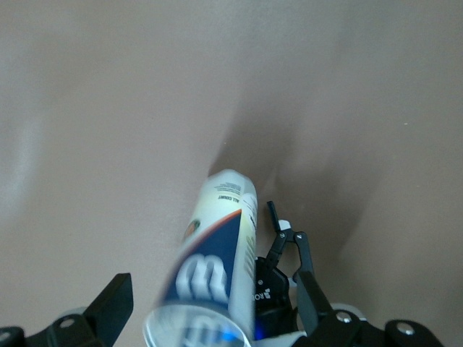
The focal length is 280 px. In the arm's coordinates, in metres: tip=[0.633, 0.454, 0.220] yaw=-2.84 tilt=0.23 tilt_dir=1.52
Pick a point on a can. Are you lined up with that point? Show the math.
Can: at (205, 306)
Spot straight below the gripper: (229, 205)
Gap right in the picture: about -0.006 m
Gap up in the picture: about -0.018 m
Picture right, in the arm's axes = (cos(yaw), sin(yaw)) = (cos(-2.84), sin(-2.84)) = (-0.955, -0.297)
Picture up, in the arm's axes = (-sin(yaw), cos(yaw)) = (0.297, -0.955)
Move = gap right * picture right + gap up * picture up = -0.006 * (-0.955, -0.297) + (-0.018) * (0.297, -0.955) = (0.000, 0.019) m
New position = tip + move = (0.633, 0.454) + (0.000, 0.019) = (0.633, 0.473) m
Length of the move = sqrt(0.000^2 + 0.019^2) = 0.019 m
Lined up (within 0.02 m)? 0.019 < 0.02, so yes
